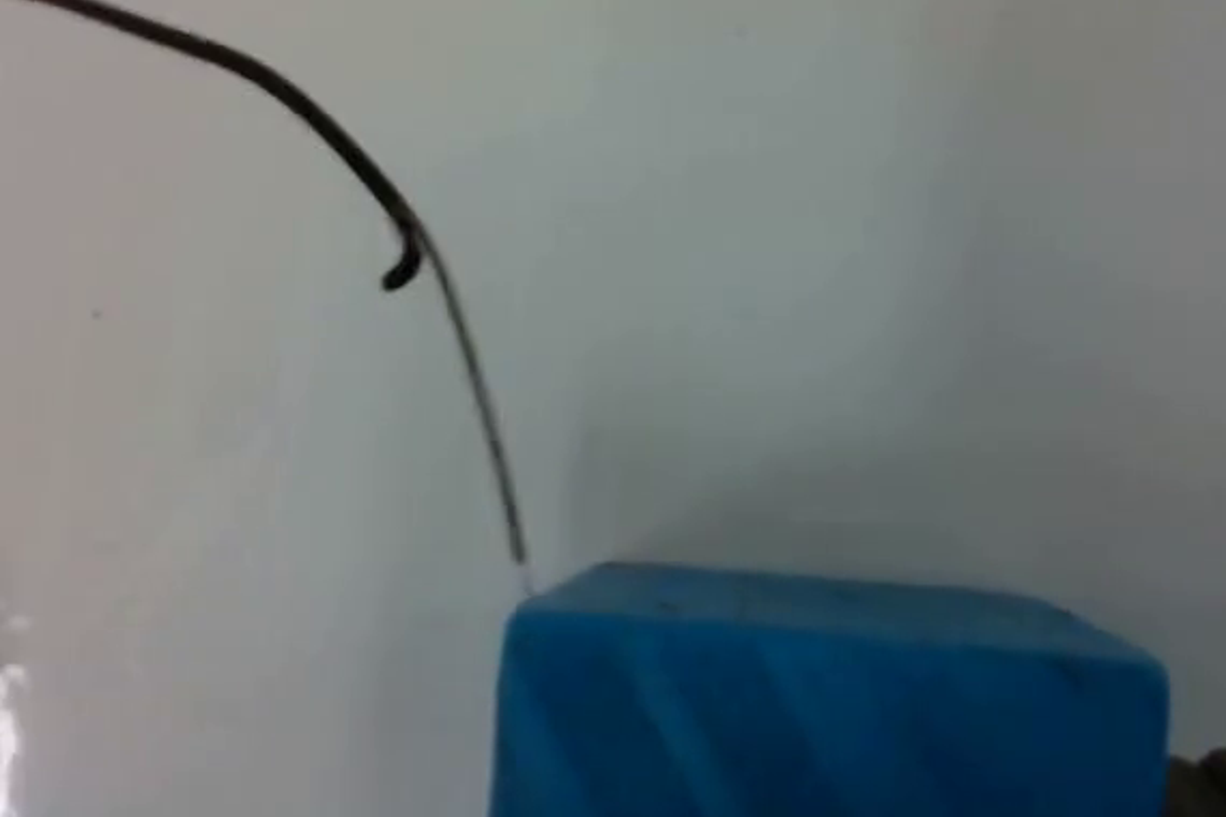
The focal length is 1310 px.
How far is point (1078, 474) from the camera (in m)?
0.149
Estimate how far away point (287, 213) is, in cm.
15.6
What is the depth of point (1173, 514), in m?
0.148
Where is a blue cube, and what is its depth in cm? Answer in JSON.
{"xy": [829, 770], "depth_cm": 9.8}
